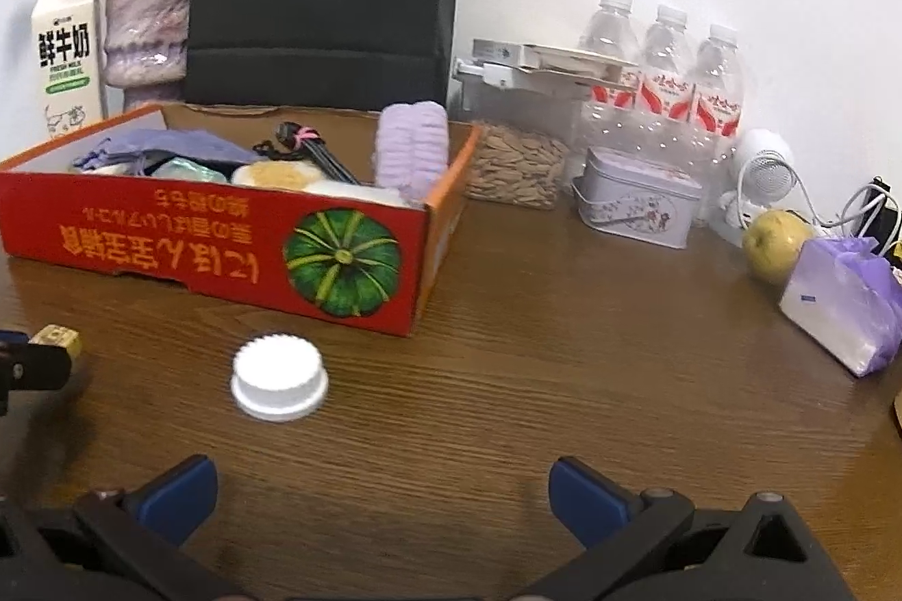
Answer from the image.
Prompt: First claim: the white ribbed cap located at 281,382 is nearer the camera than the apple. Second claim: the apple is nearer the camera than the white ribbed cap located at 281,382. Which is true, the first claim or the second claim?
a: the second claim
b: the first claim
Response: b

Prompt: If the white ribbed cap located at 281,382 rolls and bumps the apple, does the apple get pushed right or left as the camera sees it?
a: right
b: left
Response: a

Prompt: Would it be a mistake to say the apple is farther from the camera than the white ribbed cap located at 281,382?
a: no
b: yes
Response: a

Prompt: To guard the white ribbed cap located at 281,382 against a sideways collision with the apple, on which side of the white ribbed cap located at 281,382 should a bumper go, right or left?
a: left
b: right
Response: b

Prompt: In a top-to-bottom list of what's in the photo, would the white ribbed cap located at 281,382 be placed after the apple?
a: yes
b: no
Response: a

